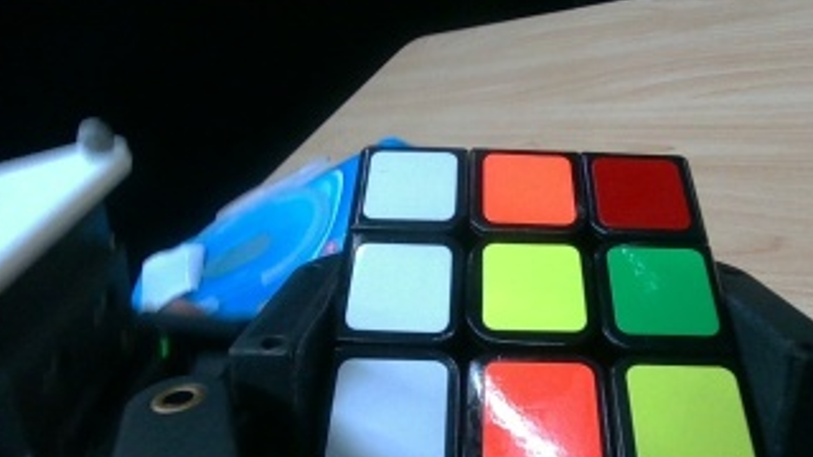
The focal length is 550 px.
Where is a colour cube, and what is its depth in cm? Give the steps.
Pixel: (539, 415)
Edge pixels: (336, 346), (735, 346)
Apparent size = 735 - 336 = 399 px
Physical size ≈ 5.5 cm
Depth = focal length · physical size / apparent size = 550 · 5.5 / 399 = 7.6 cm
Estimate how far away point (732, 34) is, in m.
0.353
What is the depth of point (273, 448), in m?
0.069
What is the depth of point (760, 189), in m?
0.256
